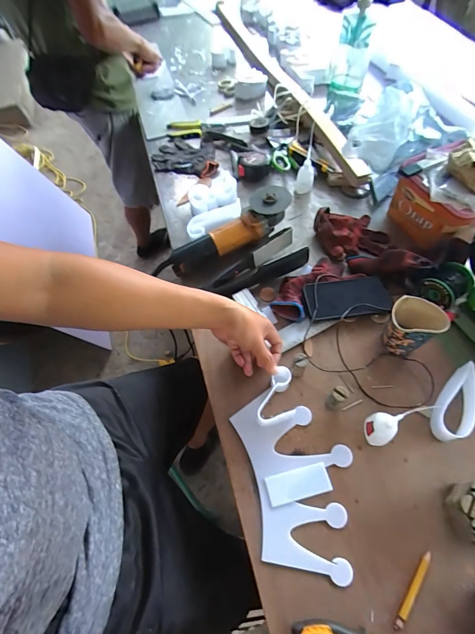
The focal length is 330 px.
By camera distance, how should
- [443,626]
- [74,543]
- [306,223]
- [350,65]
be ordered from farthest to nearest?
[350,65]
[306,223]
[443,626]
[74,543]

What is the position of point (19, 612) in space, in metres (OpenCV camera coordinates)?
(-0.189, 0.257, 0.286)

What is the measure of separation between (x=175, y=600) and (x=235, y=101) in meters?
1.165

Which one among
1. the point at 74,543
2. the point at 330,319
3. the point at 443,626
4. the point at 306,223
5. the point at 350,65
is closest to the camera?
the point at 74,543

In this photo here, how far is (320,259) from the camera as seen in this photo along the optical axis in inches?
27.45

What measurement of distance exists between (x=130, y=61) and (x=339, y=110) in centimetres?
65.5

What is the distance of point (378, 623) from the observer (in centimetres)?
40.4

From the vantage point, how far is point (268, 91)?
3.295ft

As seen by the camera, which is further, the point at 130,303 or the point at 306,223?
the point at 306,223

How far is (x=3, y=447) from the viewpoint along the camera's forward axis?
31.3cm

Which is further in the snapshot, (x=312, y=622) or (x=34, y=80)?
(x=34, y=80)

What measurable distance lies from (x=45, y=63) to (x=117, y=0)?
0.831 metres

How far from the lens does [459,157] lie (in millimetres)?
633

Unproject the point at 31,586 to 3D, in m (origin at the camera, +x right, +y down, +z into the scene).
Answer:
(-0.184, 0.241, 0.293)

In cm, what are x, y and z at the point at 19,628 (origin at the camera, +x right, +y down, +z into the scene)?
(-19.3, 27.7, 29.2)

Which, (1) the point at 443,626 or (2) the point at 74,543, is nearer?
(2) the point at 74,543

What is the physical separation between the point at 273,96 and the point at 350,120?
0.277 metres

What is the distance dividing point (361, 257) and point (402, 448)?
0.387 m

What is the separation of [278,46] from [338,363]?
116.0cm

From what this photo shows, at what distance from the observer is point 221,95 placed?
1018 mm

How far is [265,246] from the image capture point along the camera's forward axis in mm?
674

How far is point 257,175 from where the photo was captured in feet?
2.691

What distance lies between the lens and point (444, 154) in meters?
0.682
